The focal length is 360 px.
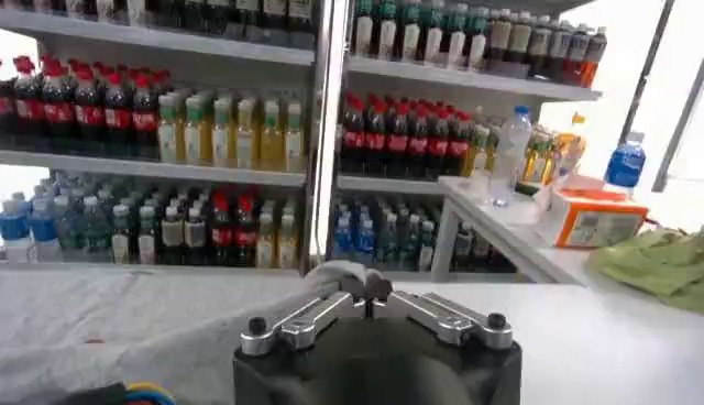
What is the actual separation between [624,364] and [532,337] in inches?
3.36

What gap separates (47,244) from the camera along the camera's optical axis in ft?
3.443

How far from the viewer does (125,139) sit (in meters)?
1.020

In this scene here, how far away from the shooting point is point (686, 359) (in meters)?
0.372

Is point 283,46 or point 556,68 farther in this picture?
point 556,68

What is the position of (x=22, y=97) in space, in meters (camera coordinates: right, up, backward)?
(-0.875, 0.292, -0.939)

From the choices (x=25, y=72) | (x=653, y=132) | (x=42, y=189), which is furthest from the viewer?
(x=653, y=132)

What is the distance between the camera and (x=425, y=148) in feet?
3.850

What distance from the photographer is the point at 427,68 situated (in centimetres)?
110.2

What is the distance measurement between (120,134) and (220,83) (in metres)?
0.430

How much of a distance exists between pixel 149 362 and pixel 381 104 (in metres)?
1.049

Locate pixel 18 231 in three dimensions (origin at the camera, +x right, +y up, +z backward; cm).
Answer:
(-97.3, -6.7, -102.9)

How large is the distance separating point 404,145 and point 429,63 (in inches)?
10.42

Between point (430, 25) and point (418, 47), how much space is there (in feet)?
0.229

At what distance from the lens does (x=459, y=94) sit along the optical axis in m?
1.470

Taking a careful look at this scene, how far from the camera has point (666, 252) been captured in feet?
1.611

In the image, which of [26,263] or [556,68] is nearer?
[26,263]

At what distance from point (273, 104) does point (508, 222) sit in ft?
2.455

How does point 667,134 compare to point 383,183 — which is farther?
point 667,134

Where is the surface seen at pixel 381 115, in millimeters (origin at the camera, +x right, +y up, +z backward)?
(85, 292, -1130)

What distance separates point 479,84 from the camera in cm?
115.4

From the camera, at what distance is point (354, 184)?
1126mm

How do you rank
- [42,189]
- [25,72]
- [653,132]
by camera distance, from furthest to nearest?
[653,132] > [42,189] > [25,72]
